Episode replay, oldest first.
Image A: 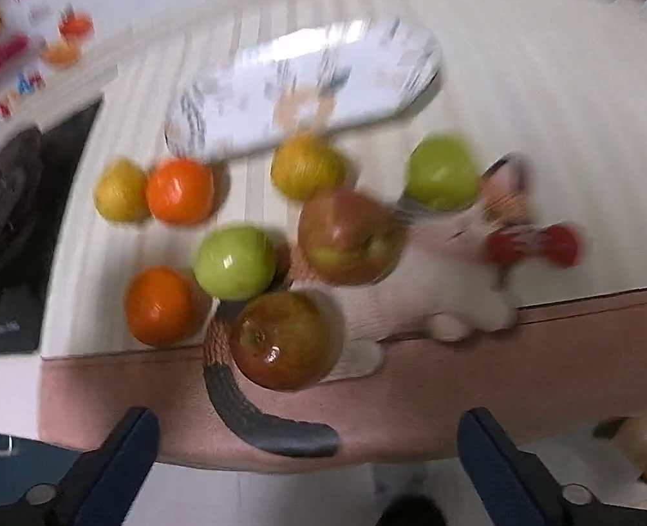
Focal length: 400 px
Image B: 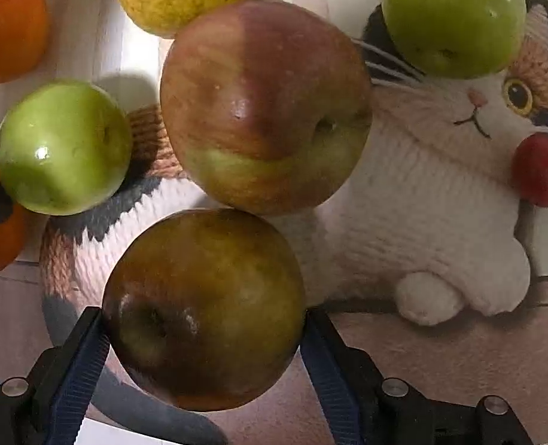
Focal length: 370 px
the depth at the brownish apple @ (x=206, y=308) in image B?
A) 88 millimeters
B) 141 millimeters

A) 88 millimeters

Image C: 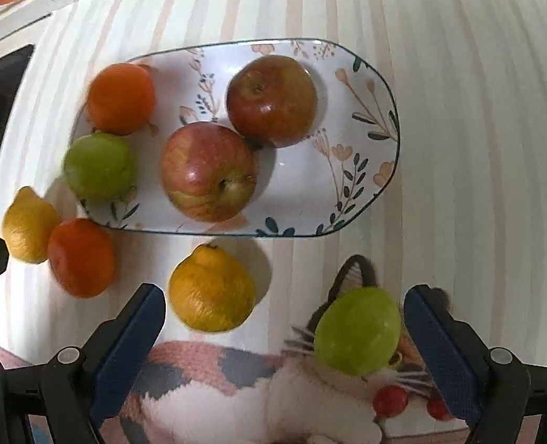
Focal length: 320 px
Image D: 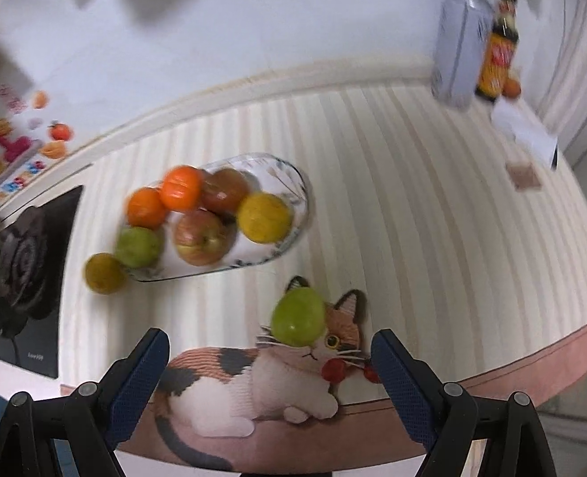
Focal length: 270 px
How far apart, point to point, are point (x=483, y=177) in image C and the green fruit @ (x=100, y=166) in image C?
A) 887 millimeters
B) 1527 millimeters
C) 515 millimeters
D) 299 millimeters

D) 299 millimeters

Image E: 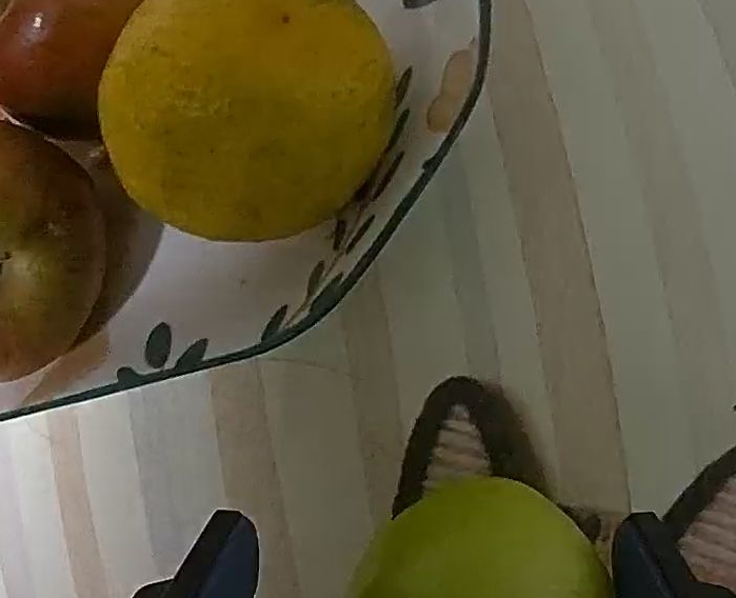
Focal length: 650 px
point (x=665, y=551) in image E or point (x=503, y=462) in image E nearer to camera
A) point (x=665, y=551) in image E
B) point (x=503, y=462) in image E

A) point (x=665, y=551) in image E

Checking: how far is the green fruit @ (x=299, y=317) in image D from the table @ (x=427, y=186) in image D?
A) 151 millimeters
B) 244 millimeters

B) 244 millimeters

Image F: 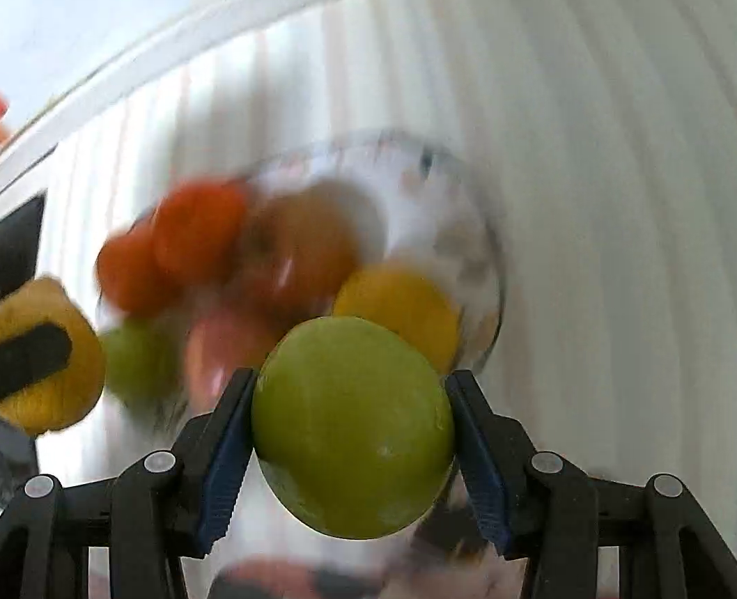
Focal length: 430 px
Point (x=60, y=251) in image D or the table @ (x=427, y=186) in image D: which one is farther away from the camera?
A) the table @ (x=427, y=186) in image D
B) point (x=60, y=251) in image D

B) point (x=60, y=251) in image D

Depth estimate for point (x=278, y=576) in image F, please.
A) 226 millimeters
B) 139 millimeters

A) 226 millimeters

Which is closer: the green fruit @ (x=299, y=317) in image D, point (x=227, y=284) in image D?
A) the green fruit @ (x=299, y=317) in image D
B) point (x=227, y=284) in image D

A) the green fruit @ (x=299, y=317) in image D

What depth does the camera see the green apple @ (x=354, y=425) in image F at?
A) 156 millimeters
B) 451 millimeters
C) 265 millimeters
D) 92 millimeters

D) 92 millimeters

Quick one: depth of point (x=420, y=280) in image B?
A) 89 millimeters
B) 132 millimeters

B) 132 millimeters

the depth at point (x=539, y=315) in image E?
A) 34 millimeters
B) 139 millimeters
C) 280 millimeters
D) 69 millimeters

B) 139 millimeters

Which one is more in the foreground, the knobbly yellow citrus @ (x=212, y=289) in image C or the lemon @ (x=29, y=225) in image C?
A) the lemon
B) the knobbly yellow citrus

B) the knobbly yellow citrus

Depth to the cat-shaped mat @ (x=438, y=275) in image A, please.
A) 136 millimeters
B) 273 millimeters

B) 273 millimeters

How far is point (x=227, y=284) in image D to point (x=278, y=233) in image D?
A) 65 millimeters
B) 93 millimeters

B) 93 millimeters

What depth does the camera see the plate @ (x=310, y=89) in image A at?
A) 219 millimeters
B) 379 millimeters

B) 379 millimeters

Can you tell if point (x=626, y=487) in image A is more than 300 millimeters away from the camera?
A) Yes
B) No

A) Yes

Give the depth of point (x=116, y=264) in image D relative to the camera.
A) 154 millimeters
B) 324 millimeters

B) 324 millimeters

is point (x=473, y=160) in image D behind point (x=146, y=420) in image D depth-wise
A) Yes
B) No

A) Yes

